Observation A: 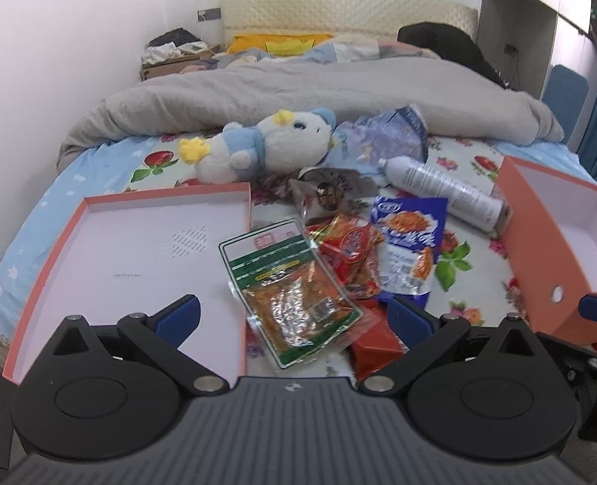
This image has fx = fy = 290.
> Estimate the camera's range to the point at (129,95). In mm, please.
The point at (129,95) sits about 583 mm away.
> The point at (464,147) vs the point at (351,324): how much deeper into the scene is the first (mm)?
The point at (464,147) is 354 mm farther back.
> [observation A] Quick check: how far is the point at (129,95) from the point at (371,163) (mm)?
That's roughly 624 mm.
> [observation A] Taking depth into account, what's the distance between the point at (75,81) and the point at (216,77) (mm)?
approx 850 mm
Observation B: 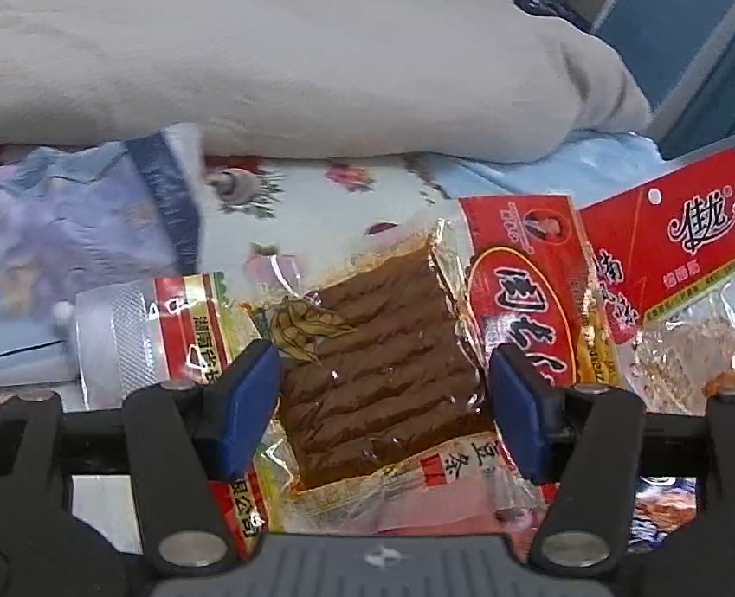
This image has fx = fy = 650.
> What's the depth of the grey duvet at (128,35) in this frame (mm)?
The grey duvet at (128,35) sits about 545 mm away.
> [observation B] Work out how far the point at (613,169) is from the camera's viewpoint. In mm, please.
944 mm or so.
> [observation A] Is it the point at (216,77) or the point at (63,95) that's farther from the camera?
The point at (63,95) is the farther one.
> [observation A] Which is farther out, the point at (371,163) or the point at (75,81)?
The point at (75,81).
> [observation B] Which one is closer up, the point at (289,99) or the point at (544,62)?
The point at (289,99), it seems.
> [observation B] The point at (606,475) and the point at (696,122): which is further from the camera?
The point at (696,122) is farther.
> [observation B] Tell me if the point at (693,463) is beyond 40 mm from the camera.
yes
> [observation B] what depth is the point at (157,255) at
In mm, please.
Somewhere near 405 mm.
